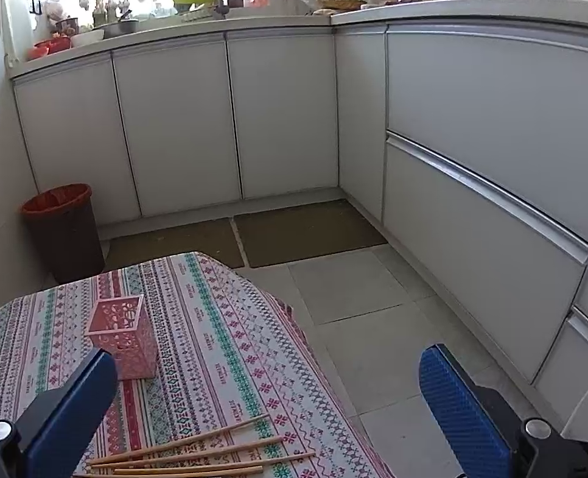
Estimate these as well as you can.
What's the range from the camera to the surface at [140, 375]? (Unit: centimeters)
~48.1 centimeters
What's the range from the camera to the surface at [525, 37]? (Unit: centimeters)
~48.8 centimeters
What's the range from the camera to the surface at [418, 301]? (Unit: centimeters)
~101.6 centimeters
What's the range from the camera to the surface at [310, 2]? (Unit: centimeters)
~144.5 centimeters
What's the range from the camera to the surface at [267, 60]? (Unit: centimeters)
~123.8 centimeters
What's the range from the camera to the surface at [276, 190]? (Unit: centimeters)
~149.9 centimeters
